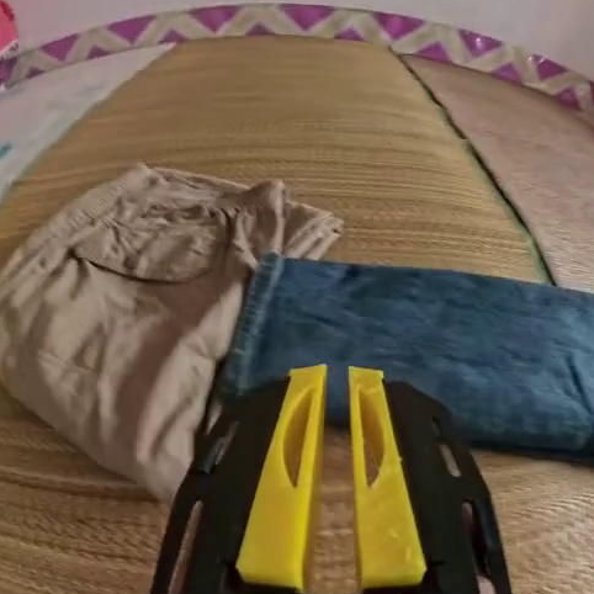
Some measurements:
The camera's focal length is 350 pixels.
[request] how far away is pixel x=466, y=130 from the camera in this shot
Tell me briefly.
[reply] It's roughly 0.909 meters from the lens.
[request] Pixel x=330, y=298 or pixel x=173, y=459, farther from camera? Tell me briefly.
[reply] Pixel x=330, y=298 sits farther back.
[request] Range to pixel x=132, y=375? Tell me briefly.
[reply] Around 0.308 meters.
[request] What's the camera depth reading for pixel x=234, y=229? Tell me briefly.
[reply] Roughly 0.448 meters.
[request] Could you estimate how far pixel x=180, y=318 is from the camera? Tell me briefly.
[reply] Depth: 0.363 meters.
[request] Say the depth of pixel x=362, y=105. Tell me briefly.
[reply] It's about 0.924 meters away.
